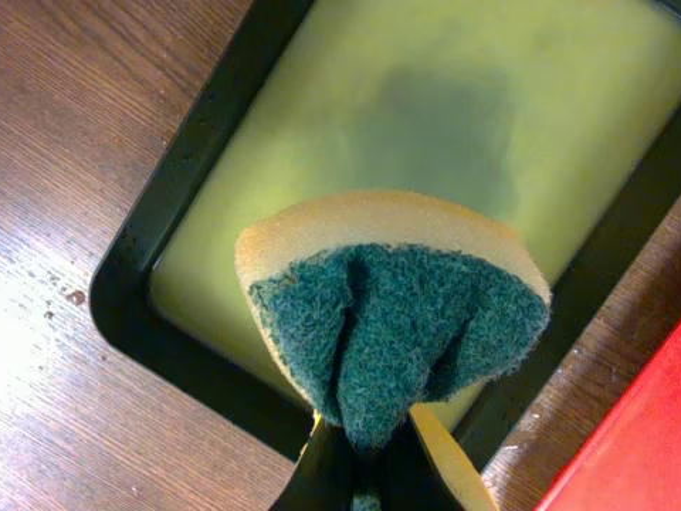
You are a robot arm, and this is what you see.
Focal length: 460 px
Depth reading at pixel (416, 70)?
(A) 221mm
(B) 479mm
(C) 47mm
(D) 102mm
A
Which has the larger depth value, pixel (82, 450) or pixel (376, 50)?
(A) pixel (376, 50)
(B) pixel (82, 450)
B
Can you see whether pixel (514, 409) or pixel (175, 456) is farther from the camera?
(A) pixel (175, 456)
(B) pixel (514, 409)
A
Estimate the true distance between pixel (175, 456) and pixel (3, 277).
(A) 130mm
(B) 78mm
A
